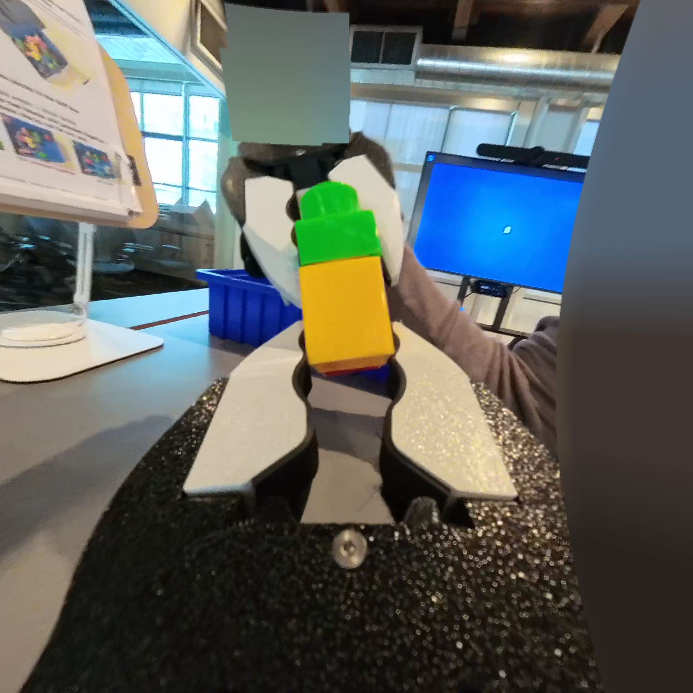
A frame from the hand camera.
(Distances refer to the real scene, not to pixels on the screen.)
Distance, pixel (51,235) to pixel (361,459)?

It comes to 389.6 centimetres.

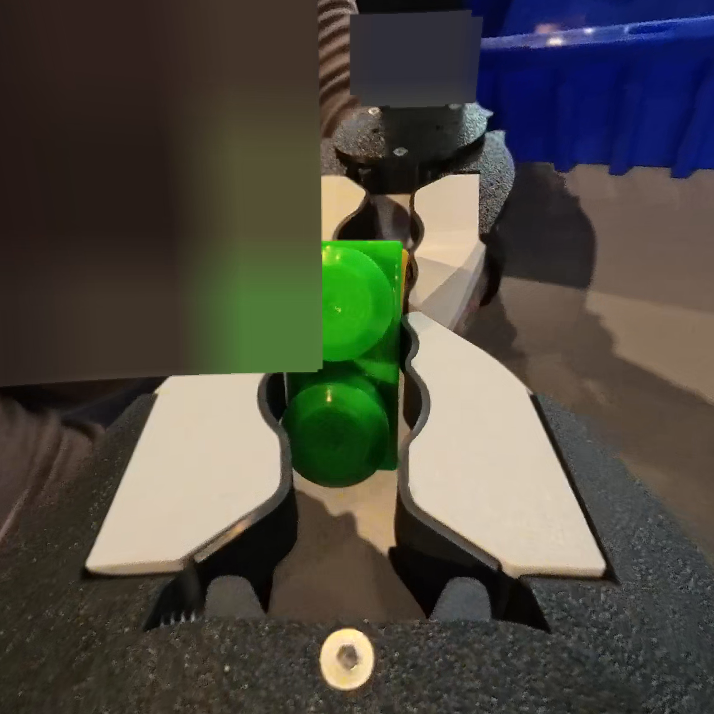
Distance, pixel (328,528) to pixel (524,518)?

It comes to 22.9 centimetres.

